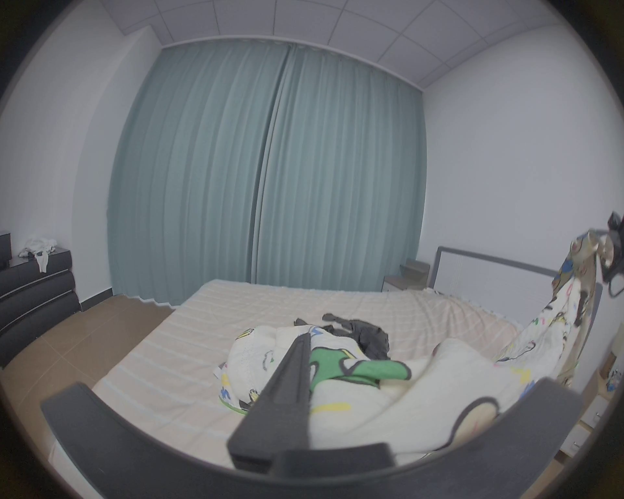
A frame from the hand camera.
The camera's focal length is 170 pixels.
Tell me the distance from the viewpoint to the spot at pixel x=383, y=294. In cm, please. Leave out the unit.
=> 128.2
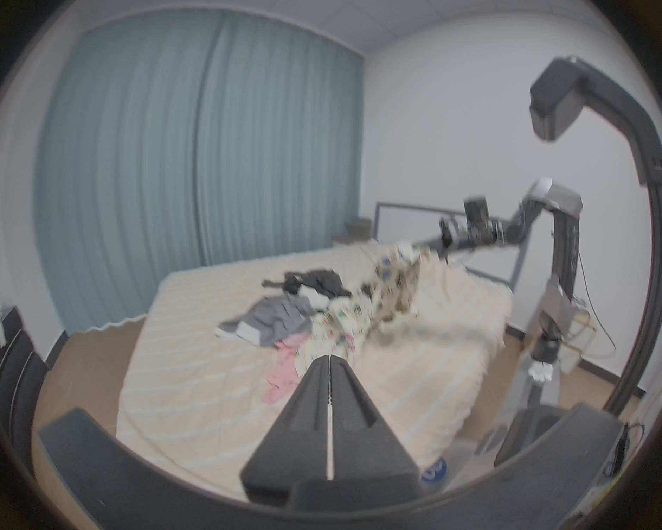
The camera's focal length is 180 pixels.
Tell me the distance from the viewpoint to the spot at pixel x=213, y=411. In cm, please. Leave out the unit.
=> 31.3
